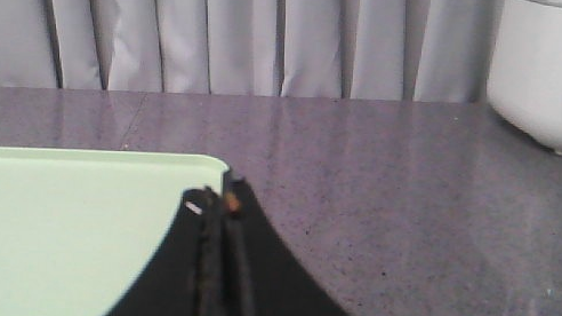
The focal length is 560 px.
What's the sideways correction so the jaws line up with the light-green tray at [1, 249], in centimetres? 15.9 centimetres to the left.
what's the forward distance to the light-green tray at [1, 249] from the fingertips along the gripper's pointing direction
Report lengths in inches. Approx. 9.9 inches.
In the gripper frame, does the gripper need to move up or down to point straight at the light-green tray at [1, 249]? Down.
